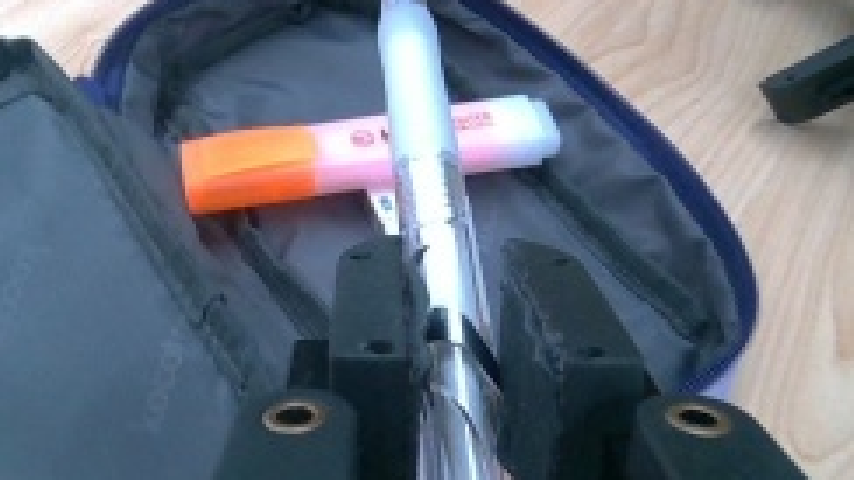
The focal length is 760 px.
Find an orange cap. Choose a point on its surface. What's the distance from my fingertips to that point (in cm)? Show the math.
Where the fingertips would meet: pixel (470, 366), depth ≈ 11.4 cm
Orange cap: pixel (243, 166), depth ≈ 23.2 cm
Forward = object depth − fingertip depth = 23.2 − 11.4 = 11.8 cm
Right of the fingertips ≈ -5.9 cm
Down from the fingertips ≈ -5.3 cm
Straight-line distance = √(forward² + right² + down²) = √(11.8² + (-5.9)² + (-5.3)²) = 14.2 cm
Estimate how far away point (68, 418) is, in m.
0.189
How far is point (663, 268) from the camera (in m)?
0.237
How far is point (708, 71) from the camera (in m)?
0.320
